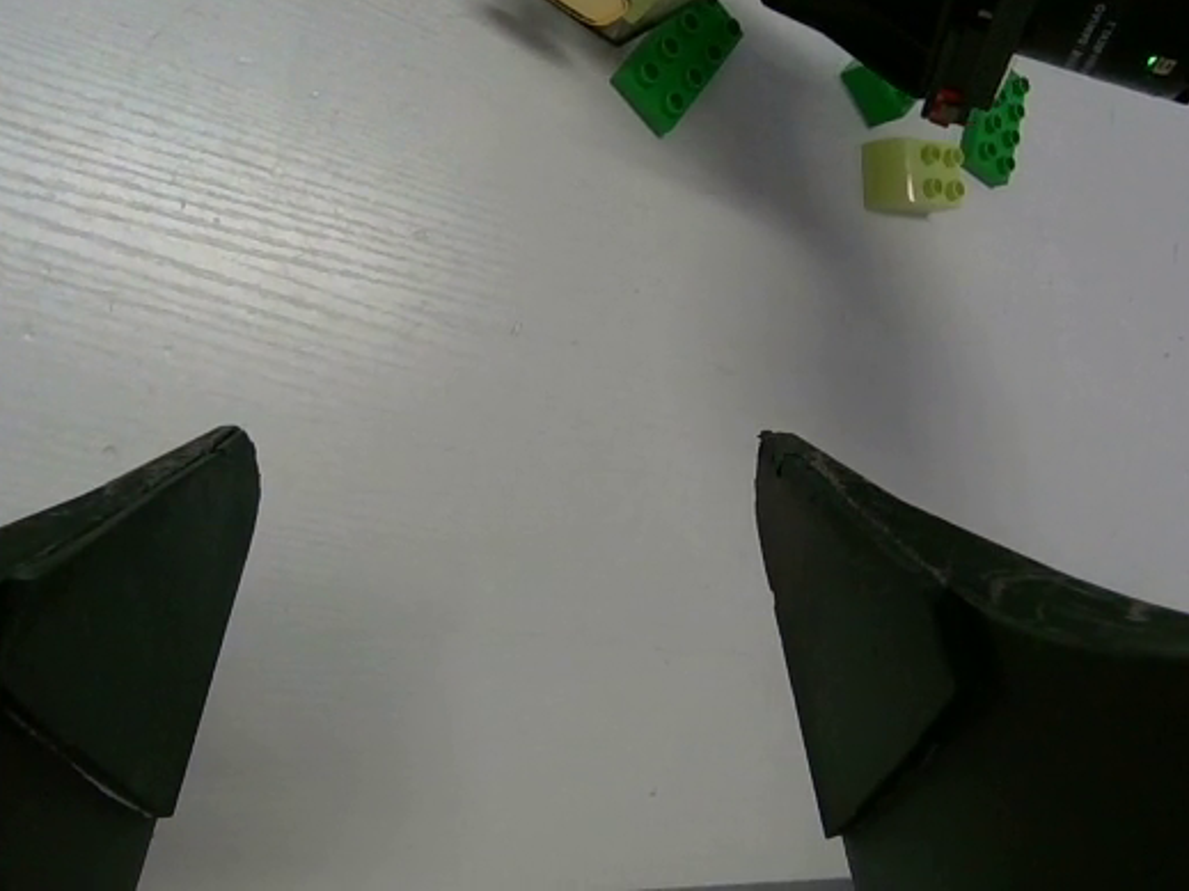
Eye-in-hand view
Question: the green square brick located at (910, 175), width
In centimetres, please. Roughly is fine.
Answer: 3

